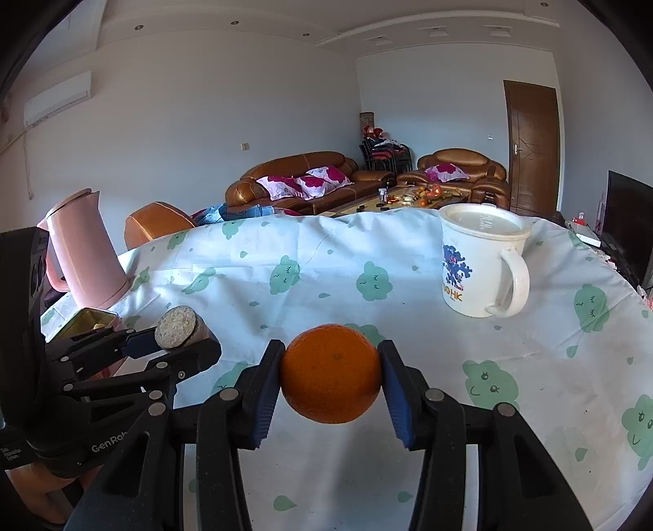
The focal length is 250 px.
Please tell me the depth of the point at (314, 396) as seen from the camera. Round it.
Approx. 9 cm.
Please tell me the depth of the point at (179, 373) as seen from the camera. Round it.
Approx. 12 cm.
Please tell me the depth of the point at (199, 105) as seen from the camera. Round it.
Approx. 194 cm.
